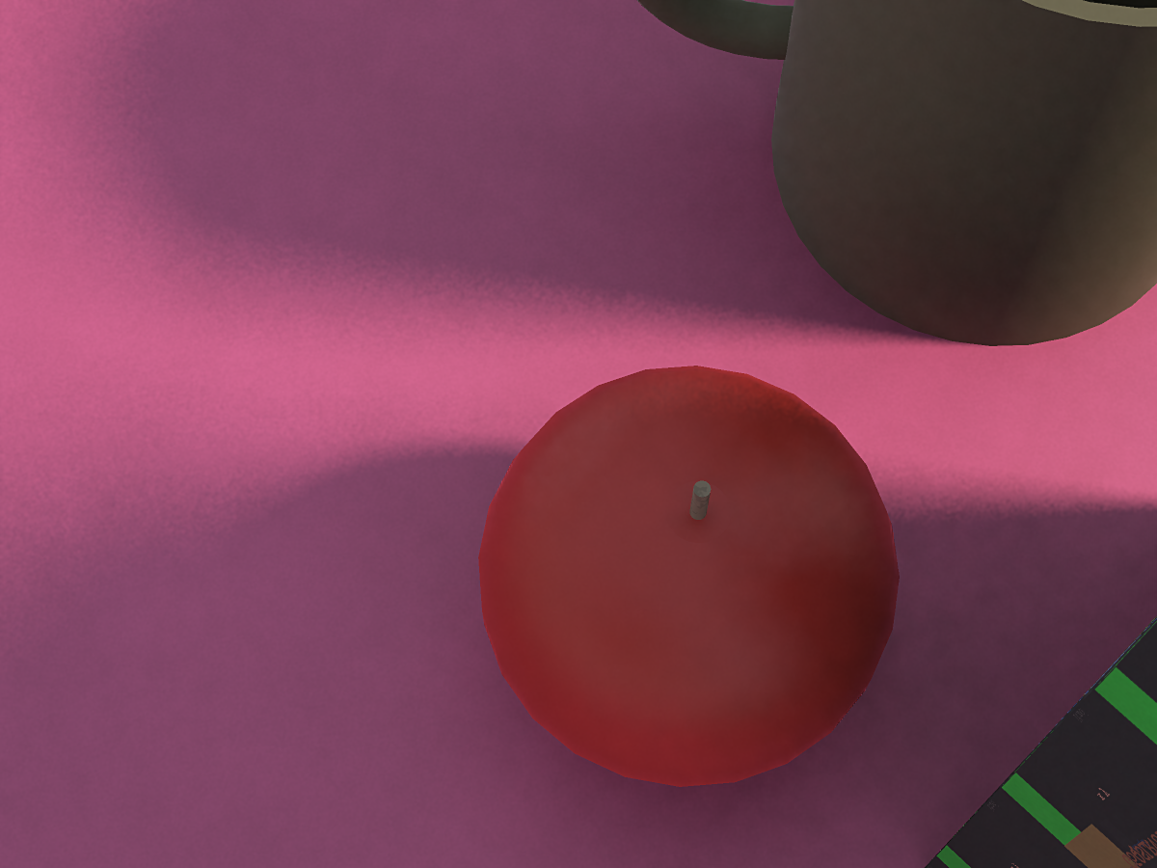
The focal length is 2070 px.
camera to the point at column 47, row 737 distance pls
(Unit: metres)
0.359 meters
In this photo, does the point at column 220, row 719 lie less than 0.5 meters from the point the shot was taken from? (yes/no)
Yes
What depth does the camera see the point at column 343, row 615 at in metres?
0.367 meters
